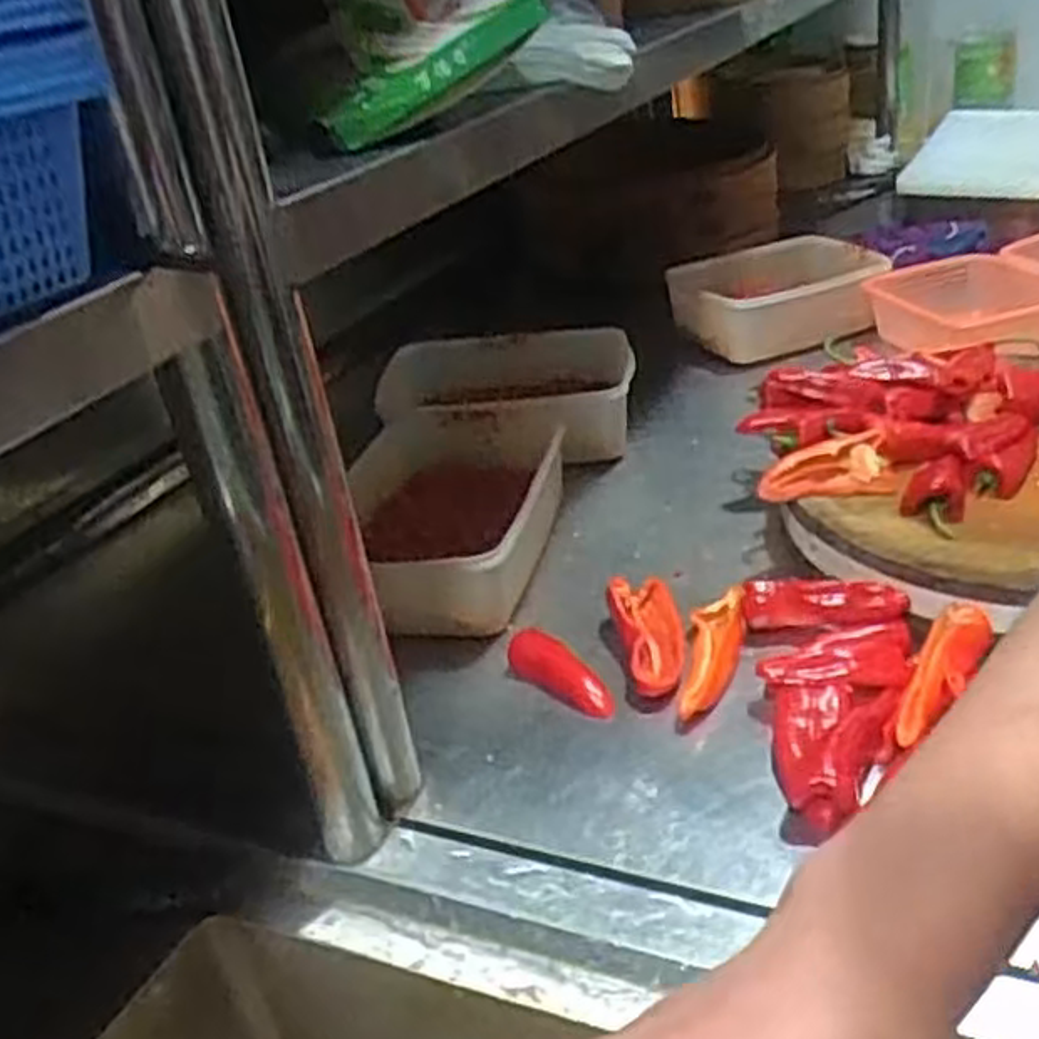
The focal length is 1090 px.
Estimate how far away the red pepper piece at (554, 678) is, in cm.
81.7
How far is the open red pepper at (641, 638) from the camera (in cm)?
83.6
